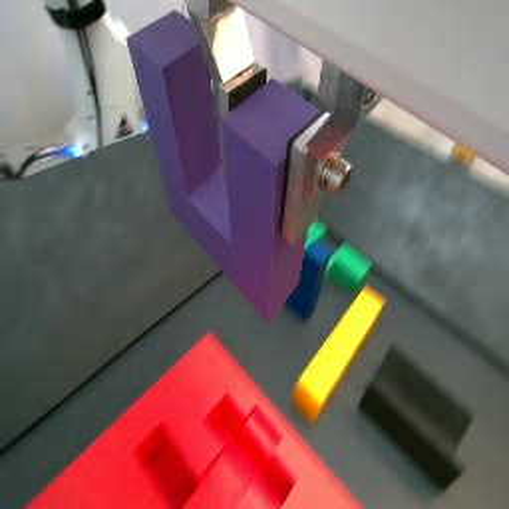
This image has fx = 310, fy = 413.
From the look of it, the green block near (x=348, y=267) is 561 millimetres from the camera.
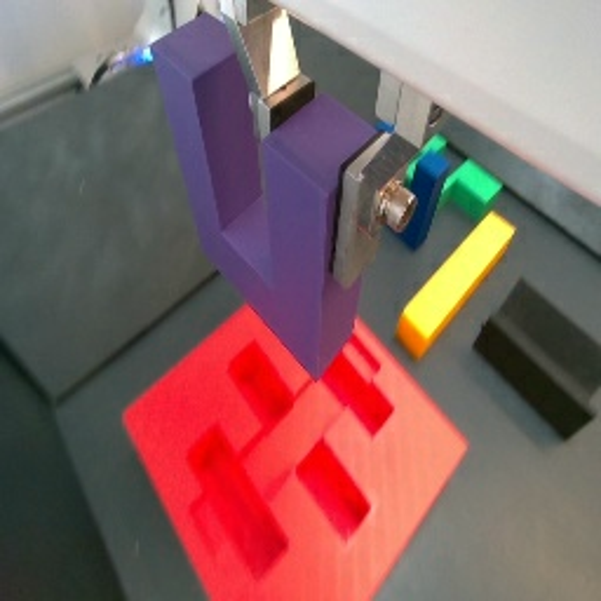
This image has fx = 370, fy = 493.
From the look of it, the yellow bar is 447 millimetres from the camera.
